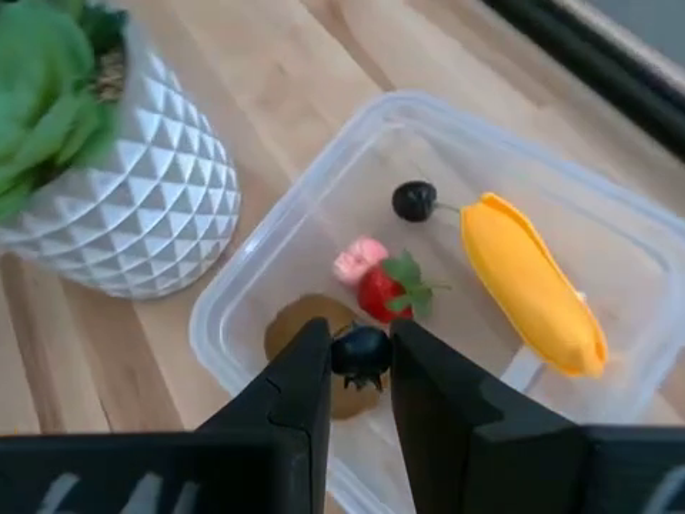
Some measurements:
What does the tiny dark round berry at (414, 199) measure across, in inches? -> The tiny dark round berry at (414, 199): about 0.9 inches.
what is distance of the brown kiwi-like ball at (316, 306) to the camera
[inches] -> I'd estimate 9.2 inches.
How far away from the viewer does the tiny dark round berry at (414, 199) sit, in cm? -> It's about 26.1 centimetres away.
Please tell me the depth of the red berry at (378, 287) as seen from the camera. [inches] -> Maybe 9.4 inches.
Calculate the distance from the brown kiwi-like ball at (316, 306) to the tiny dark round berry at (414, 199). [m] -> My estimate is 0.084 metres.
